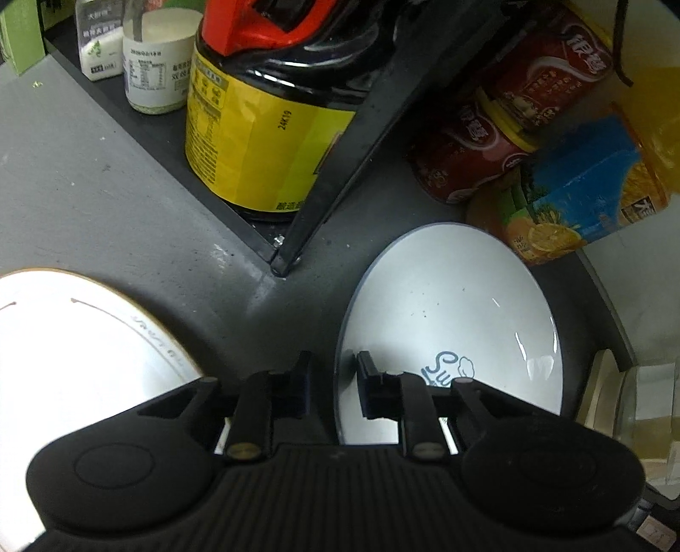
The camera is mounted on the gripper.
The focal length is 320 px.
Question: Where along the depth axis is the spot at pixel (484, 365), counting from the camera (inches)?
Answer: The spot at pixel (484, 365) sits about 8.3 inches away.

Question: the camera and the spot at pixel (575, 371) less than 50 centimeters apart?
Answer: yes

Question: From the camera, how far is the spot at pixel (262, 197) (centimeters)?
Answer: Depth: 14.5 centimeters.

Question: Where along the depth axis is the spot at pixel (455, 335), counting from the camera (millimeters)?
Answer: Approximately 209 millimeters.

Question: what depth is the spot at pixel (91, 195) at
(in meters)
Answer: Around 0.148 meters.

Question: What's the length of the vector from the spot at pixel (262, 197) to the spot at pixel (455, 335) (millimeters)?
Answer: Somewhere around 155 millimeters.

